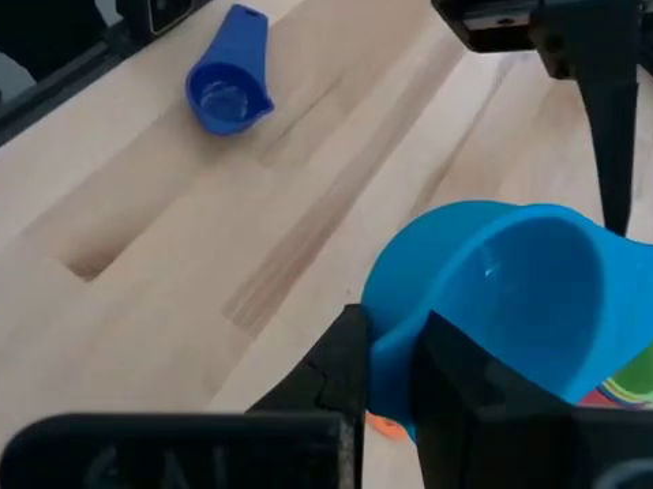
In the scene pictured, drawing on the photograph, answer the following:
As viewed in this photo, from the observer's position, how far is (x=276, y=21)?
1.177 ft

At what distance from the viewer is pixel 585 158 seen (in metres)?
0.45

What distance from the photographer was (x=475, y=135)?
0.40 meters

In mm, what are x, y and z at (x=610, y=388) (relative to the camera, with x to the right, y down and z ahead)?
(184, 94, 279)

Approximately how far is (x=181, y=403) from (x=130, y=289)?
7.1cm

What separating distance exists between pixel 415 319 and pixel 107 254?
0.22 m

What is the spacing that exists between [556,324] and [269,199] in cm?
21.5

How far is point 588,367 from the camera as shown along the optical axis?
0.401ft

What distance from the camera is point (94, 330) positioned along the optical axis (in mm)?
239

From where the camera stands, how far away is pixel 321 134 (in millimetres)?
337

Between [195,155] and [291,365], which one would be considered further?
[195,155]

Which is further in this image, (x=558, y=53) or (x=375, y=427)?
(x=375, y=427)

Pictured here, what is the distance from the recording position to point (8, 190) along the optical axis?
247mm

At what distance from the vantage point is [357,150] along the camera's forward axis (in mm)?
343

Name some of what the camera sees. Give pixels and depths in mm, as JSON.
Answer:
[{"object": "light blue measuring cup", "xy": [515, 293], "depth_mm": 126}]

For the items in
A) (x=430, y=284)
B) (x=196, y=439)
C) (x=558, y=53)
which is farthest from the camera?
(x=558, y=53)

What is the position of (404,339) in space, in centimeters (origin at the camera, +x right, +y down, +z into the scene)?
(1.5, 1.9, 8.7)
